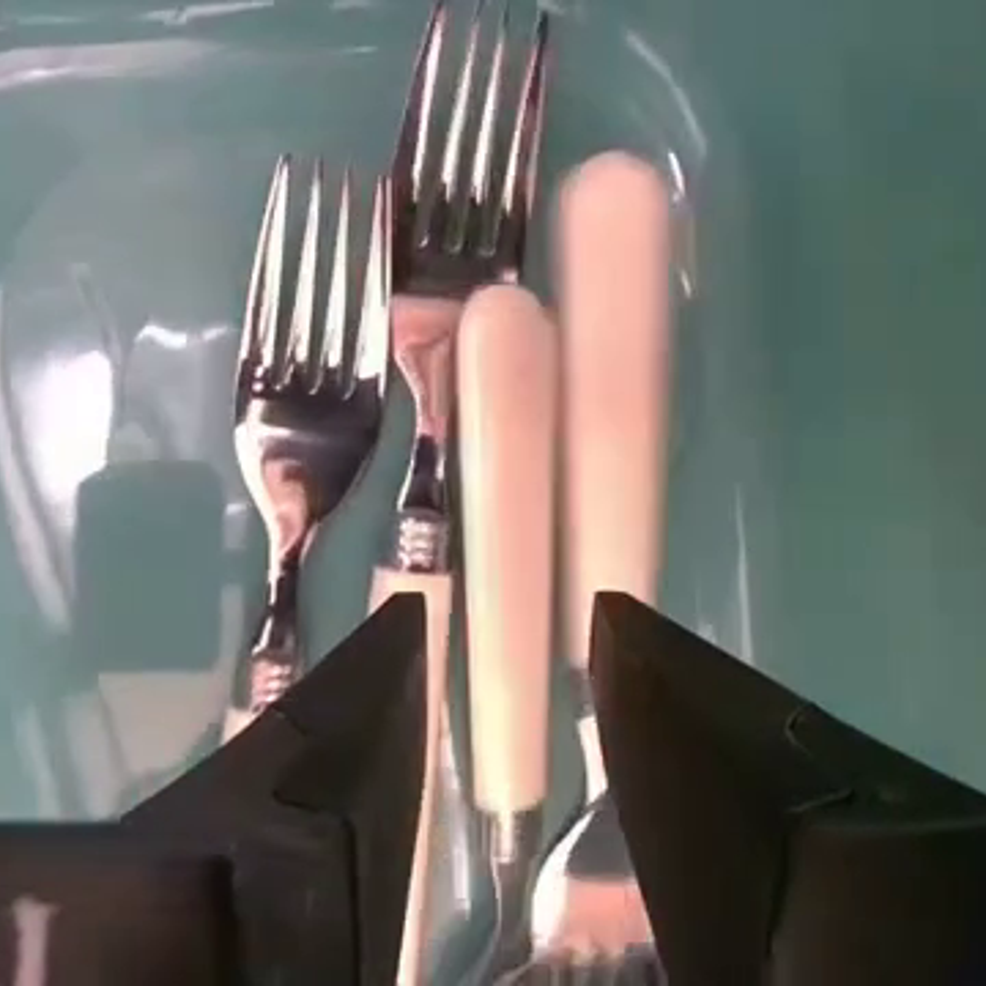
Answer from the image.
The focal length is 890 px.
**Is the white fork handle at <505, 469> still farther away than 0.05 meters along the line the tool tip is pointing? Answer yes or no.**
no

